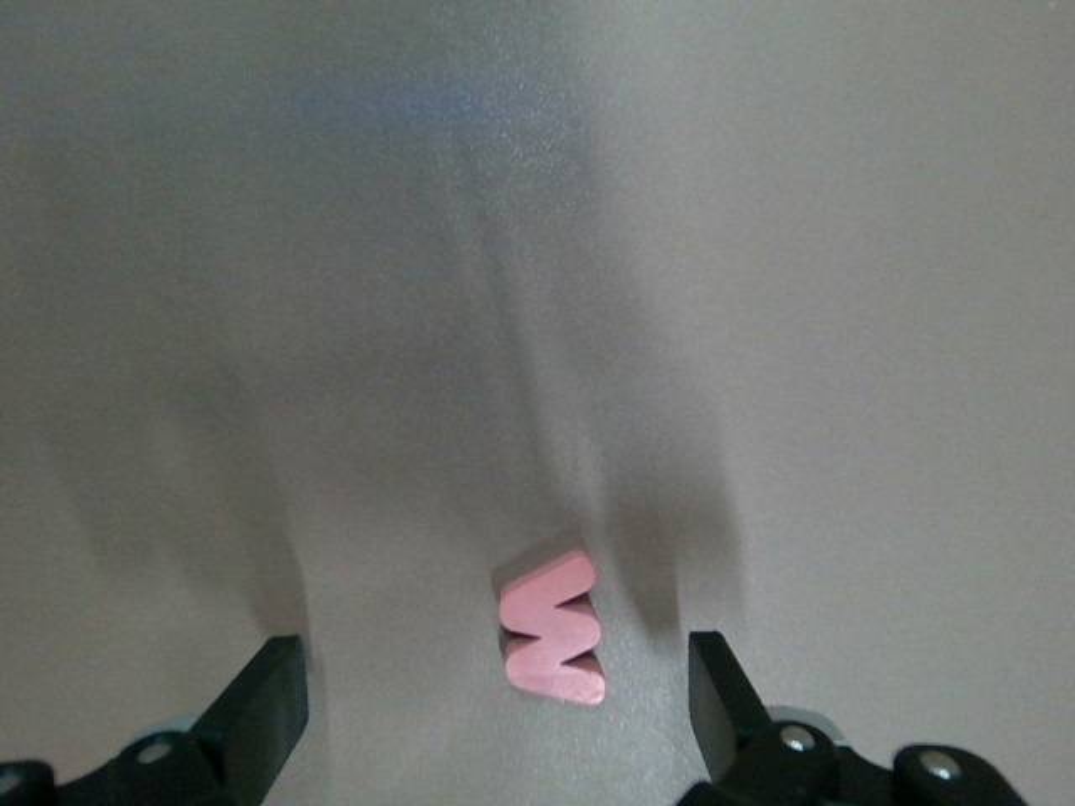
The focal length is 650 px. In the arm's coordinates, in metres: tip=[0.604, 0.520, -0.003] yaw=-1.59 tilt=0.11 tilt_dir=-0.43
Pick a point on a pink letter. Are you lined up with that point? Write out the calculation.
Pink letter: pixel (555, 628)
Going straight down, the gripper lands at: (498, 642)
Gap right in the picture ≈ 0.013 m
Gap up in the picture ≈ 0.007 m
Picture right, in the arm's axes = (cos(yaw), sin(yaw)) = (cos(-1.59), sin(-1.59)) = (-0.019, -1.000)
Picture up, in the arm's axes = (-sin(yaw), cos(yaw)) = (1.000, -0.019)
Move = gap right × picture right + gap up × picture up = 0.013 × (-0.019, -1.000) + 0.007 × (1.000, -0.019) = (0.007, -0.013) m
Target = tip + move = (0.604, 0.520) + (0.007, -0.013) = (0.611, 0.507) m
Distance to move = √(0.007² + (-0.013)²) = 0.015 m
Lined up (within 0.02 m)? 0.015 < 0.02, so yes
